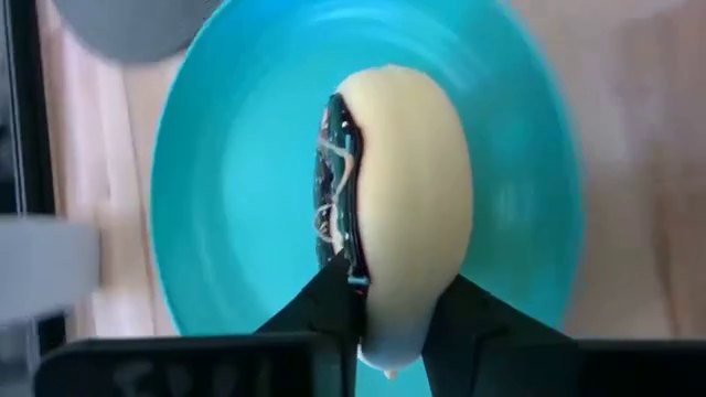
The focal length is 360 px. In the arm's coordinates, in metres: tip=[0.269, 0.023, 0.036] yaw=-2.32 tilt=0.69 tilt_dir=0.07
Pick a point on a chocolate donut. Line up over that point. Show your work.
Chocolate donut: pixel (398, 210)
Where the gripper would land: (436, 258)
Offset right in the picture ≈ 0.018 m (measured in the arm's xy plane; from this camera angle, the point appears left of the landing spot)
Offset up in the picture ≈ 0.014 m
Picture right, in the arm's axes = (cos(yaw), sin(yaw)) = (cos(-2.32), sin(-2.32)) = (-0.681, -0.732)
Picture up, in the arm's axes = (-sin(yaw), cos(yaw)) = (0.732, -0.681)
Move = offset right × picture right + offset up × picture up = 0.018 × (-0.681, -0.732) + 0.014 × (0.732, -0.681) = (-0.002, -0.023) m
Target = tip + move = (0.269, 0.023) + (-0.002, -0.023) = (0.267, 0.000) m
Distance to move = √((-0.002)² + (-0.023)²) = 0.023 m
Lined up before the move (within 0.02 m)? 0.023 ≥ 0.02, so no
